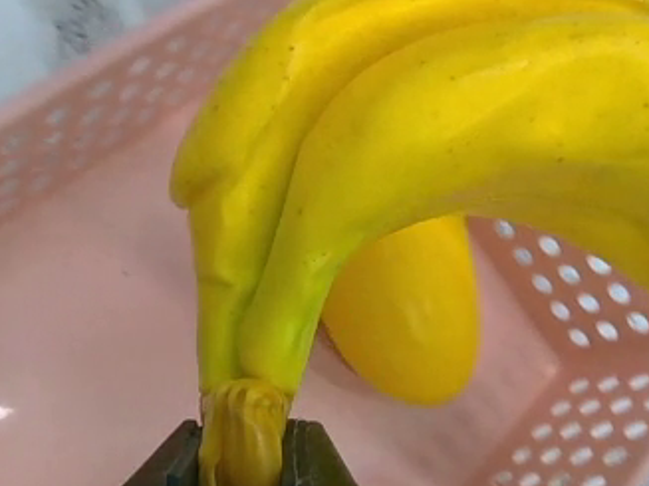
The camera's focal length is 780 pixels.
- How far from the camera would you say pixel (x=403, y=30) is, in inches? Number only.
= 5.3
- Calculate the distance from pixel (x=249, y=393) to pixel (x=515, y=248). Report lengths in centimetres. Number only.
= 23.9
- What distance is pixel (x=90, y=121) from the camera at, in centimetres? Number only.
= 23.9
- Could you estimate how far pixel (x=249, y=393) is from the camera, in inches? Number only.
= 4.9
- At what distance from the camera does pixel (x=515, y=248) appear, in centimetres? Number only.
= 34.3
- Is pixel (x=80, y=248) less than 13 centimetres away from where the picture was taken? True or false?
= false
